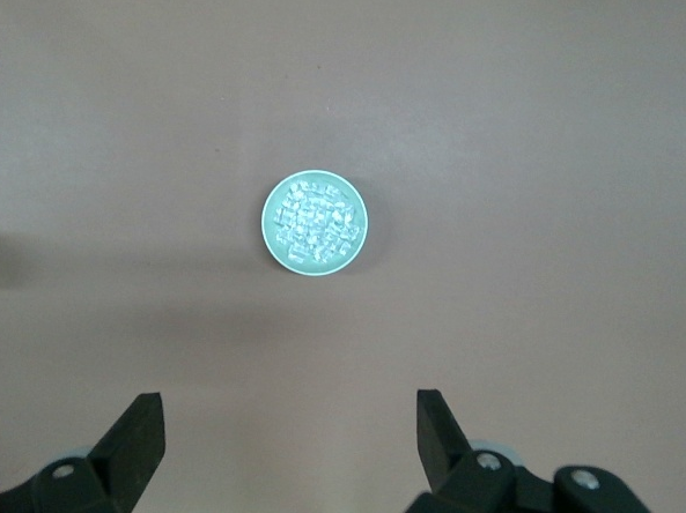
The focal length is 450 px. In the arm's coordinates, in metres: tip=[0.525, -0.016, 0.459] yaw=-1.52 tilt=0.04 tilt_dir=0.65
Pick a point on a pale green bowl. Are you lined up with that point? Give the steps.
Pale green bowl: pixel (310, 267)
Spot straight below the gripper: (315, 254)
Gap right in the picture ≈ -0.006 m
Gap up in the picture ≈ -0.017 m
Picture right, in the arm's axes = (cos(yaw), sin(yaw)) = (cos(-1.52), sin(-1.52)) = (0.051, -0.999)
Picture up, in the arm's axes = (-sin(yaw), cos(yaw)) = (0.999, 0.051)
Move = gap right × picture right + gap up × picture up = -0.006 × (0.051, -0.999) + (-0.017) × (0.999, 0.051) = (-0.017, 0.005) m
New position = tip + move = (0.525, -0.016) + (-0.017, 0.005) = (0.508, -0.011) m
Length of the move = √((-0.017)² + 0.005²) = 0.018 m
Lined up (within 0.02 m)? 0.018 < 0.02, so yes
